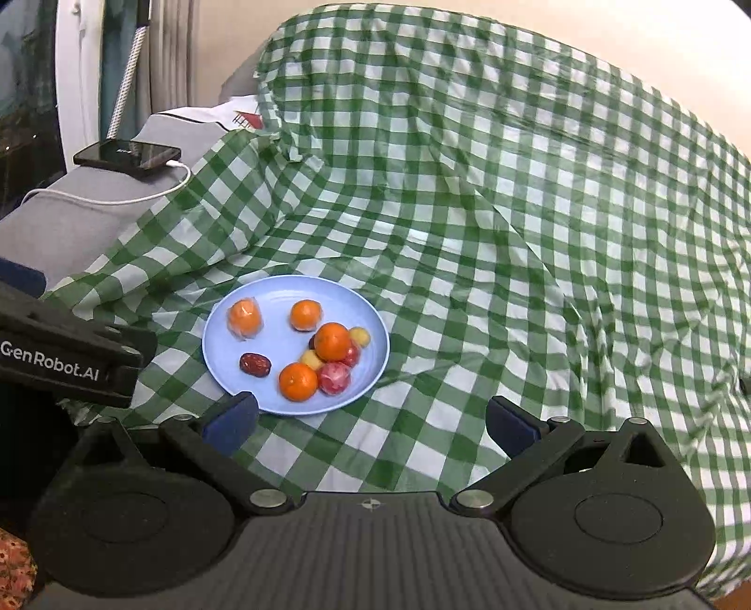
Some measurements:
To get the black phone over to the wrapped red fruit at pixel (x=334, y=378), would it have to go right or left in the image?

right

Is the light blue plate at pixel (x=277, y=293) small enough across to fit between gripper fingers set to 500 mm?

yes

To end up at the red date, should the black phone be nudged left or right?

right

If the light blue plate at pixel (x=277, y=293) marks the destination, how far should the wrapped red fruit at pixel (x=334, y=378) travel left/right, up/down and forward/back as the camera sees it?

left by 81 mm, up by 84 mm, forward by 96 mm

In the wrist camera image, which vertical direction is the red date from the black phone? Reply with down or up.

down

